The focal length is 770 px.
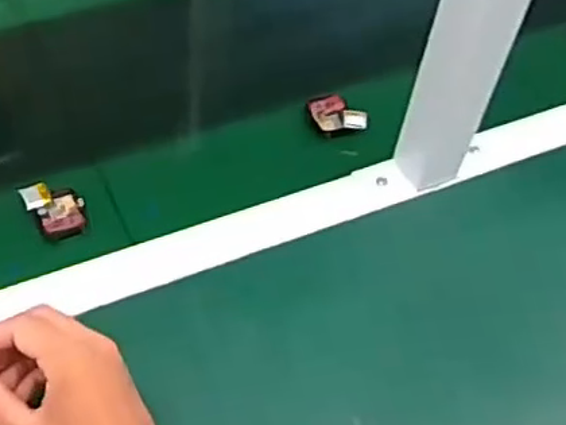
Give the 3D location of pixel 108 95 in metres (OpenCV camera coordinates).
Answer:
(-0.282, -0.189, 1.217)

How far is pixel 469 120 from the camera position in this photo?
59.6 centimetres

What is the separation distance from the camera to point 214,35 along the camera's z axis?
963mm

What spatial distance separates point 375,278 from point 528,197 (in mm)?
135

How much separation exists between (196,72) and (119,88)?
0.827 ft

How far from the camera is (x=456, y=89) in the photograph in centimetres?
57.3

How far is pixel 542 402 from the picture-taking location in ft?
1.771

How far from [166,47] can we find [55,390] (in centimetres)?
86.4

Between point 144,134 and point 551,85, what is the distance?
0.680 m

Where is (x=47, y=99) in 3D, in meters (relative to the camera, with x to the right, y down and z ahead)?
(-0.378, -0.182, 1.201)

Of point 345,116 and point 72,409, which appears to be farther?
point 345,116

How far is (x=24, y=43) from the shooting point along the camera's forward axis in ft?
3.836

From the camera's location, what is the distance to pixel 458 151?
2.021 feet

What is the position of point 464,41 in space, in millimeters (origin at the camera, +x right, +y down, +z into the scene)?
(121, -117, 542)

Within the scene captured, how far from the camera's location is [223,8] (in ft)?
3.087

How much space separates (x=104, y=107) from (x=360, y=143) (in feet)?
2.154

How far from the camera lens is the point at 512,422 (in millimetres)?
534

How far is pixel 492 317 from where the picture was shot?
1.844 ft
